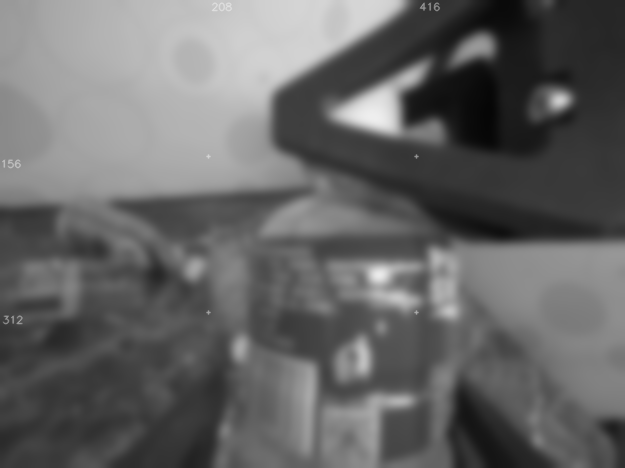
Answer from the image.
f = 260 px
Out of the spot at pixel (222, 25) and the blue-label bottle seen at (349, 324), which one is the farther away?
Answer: spot at pixel (222, 25)
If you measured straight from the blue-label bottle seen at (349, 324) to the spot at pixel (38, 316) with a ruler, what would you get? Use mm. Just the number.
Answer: 352
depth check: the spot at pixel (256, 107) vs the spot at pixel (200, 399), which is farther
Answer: spot at pixel (256, 107)
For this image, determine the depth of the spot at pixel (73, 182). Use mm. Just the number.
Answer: 429
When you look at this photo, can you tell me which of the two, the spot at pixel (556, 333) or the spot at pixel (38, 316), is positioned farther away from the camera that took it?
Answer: spot at pixel (556, 333)
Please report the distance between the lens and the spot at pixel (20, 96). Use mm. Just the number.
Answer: 344
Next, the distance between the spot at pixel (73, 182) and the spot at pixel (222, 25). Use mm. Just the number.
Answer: 316
